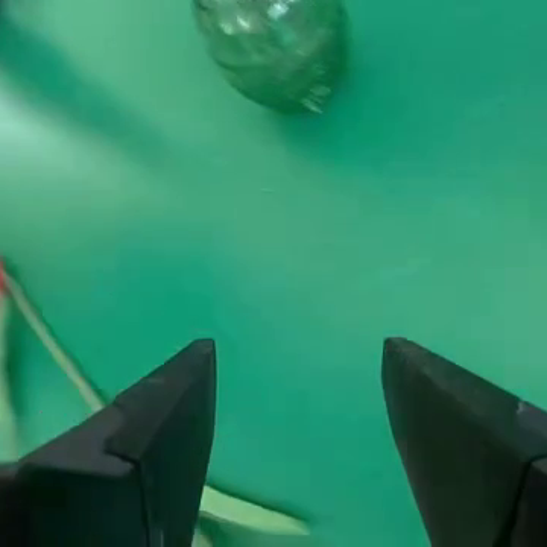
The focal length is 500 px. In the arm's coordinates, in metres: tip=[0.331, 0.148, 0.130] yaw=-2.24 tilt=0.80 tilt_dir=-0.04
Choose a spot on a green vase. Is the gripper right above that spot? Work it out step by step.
Green vase: at (277, 38)
Going straight down, the gripper lands at: (440, 378)
Offset right in the image ≈ -0.050 m
Offset up in the image ≈ 0.160 m
Image right, in the arm's axes = (cos(yaw), sin(yaw)) = (cos(-2.24), sin(-2.24)) = (-0.620, -0.784)
Image up, in the arm's axes = (-sin(yaw), cos(yaw)) = (0.784, -0.620)
Move = offset right × image right + offset up × image up = -0.050 × (-0.620, -0.784) + 0.160 × (0.784, -0.620) = (0.156, -0.060) m
Target = tip + move = (0.331, 0.148) + (0.156, -0.060) = (0.487, 0.088) m
Length of the move = √(0.156² + (-0.060)²) = 0.167 m
Lined up (within 0.02 m)? 0.167 ≥ 0.02, so no
